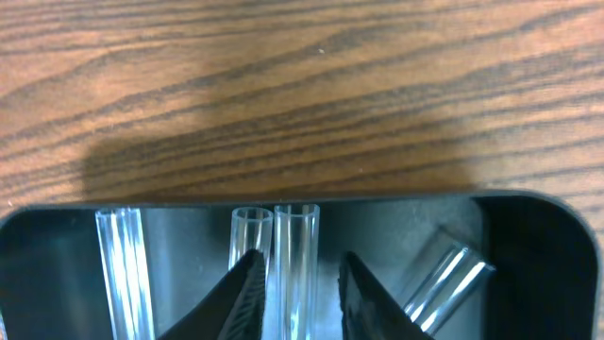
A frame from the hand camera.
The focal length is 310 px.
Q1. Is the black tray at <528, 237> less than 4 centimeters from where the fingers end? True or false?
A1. False

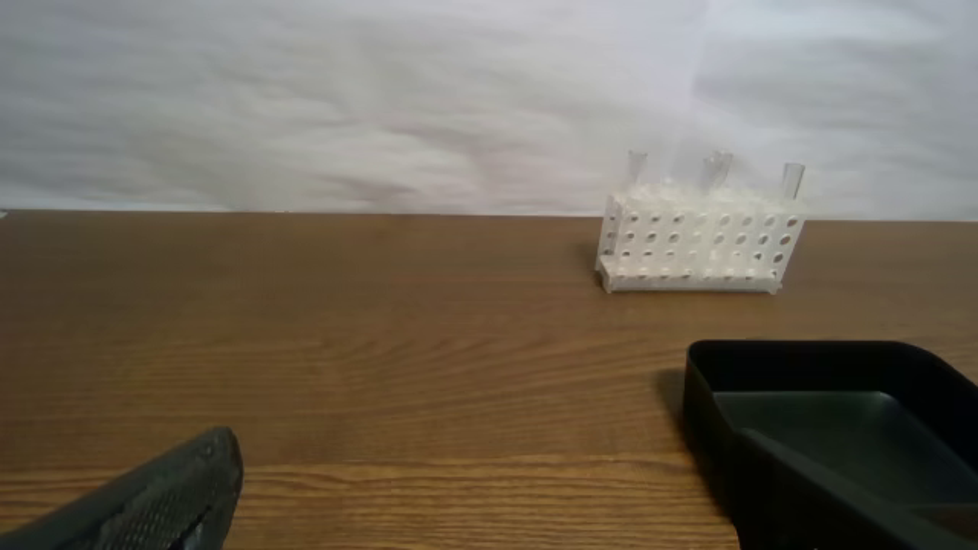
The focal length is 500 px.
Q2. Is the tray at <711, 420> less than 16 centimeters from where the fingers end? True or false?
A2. False

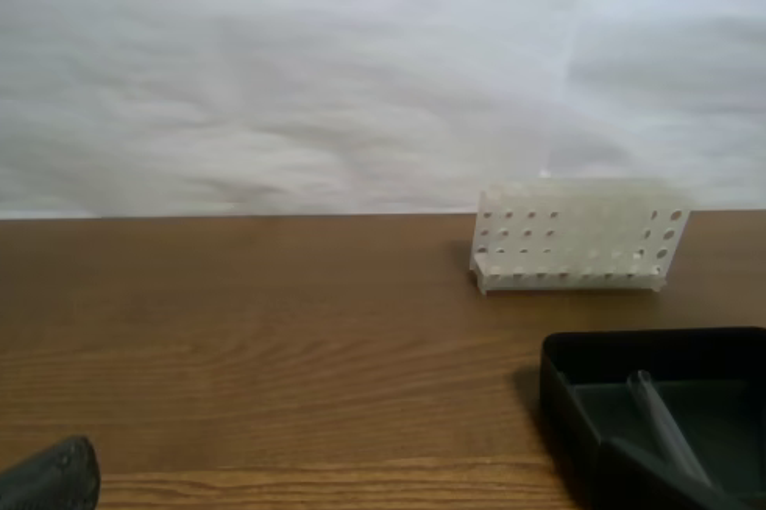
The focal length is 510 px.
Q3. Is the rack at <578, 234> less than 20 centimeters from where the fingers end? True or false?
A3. False

